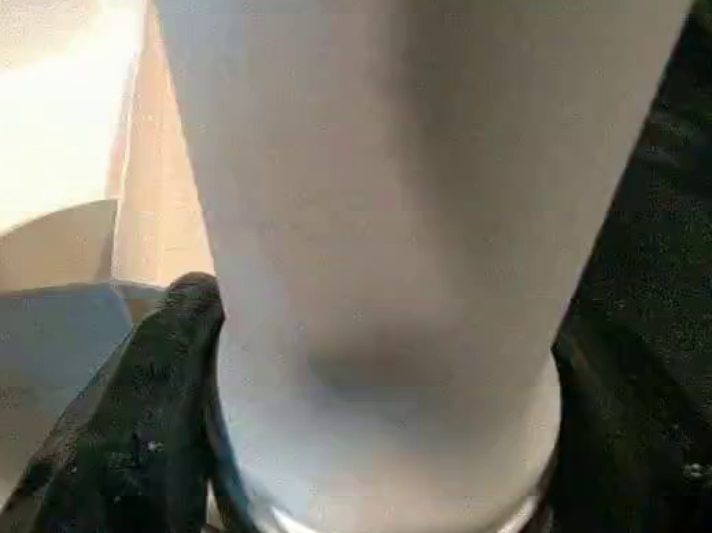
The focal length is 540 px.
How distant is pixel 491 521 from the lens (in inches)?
3.26

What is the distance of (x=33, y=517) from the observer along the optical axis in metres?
0.058

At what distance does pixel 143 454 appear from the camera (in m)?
0.068

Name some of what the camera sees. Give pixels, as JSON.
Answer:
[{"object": "leg", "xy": [413, 199]}]

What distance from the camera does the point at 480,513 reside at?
0.082 m
